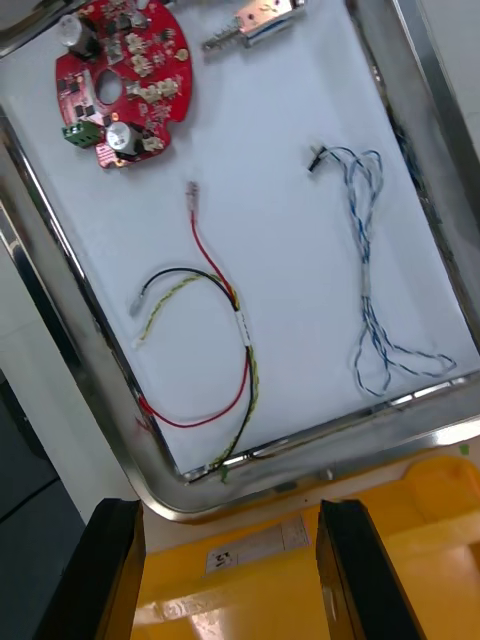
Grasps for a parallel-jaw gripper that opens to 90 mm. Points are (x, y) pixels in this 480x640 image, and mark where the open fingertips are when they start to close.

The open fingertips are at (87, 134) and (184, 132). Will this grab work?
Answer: Yes

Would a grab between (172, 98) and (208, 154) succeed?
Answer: No

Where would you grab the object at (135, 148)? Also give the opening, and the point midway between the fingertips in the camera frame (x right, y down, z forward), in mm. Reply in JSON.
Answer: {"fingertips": [[135, 106], [136, 174]], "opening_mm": 37, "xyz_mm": [-56, -104, 228]}

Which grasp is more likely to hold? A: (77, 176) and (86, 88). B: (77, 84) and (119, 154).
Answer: A

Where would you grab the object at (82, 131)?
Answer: [[75, 107], [87, 160]]

